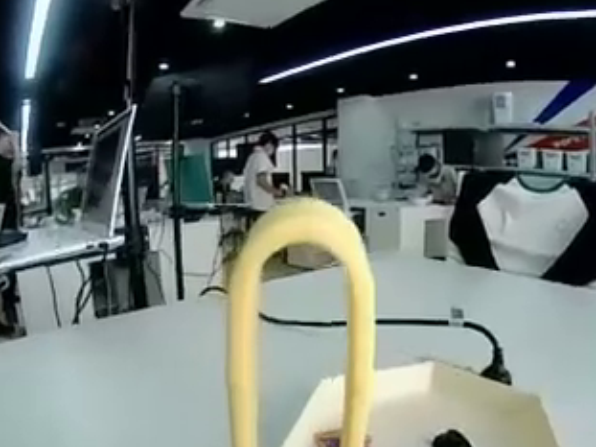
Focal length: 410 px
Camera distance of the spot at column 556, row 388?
roughly 13.2 in
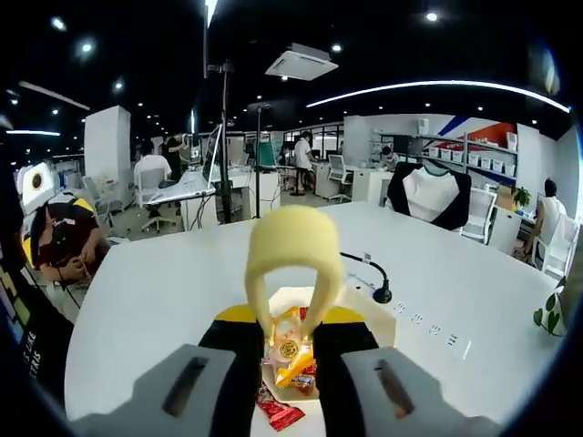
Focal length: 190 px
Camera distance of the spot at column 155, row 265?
roughly 14.9 in
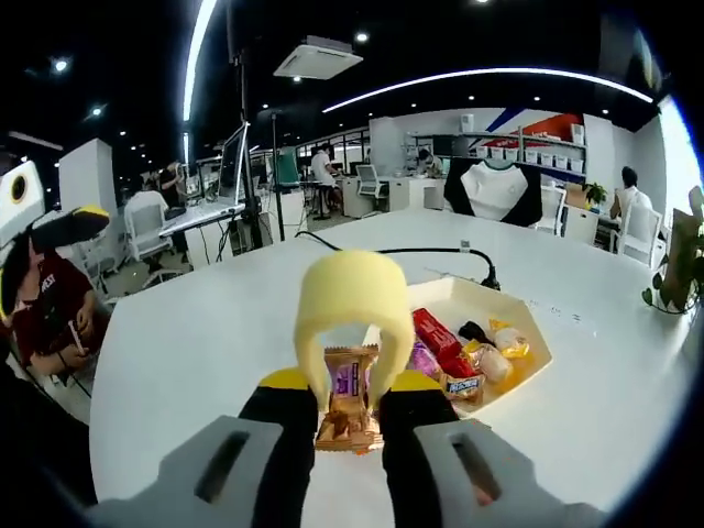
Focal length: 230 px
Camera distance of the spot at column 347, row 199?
roughly 164.7 in
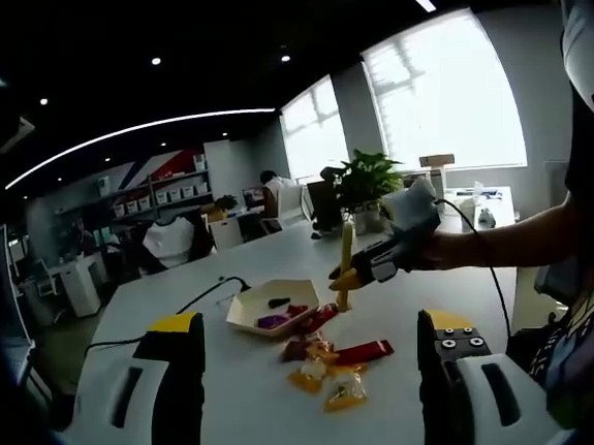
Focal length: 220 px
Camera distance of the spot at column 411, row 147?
roughly 84.5 in
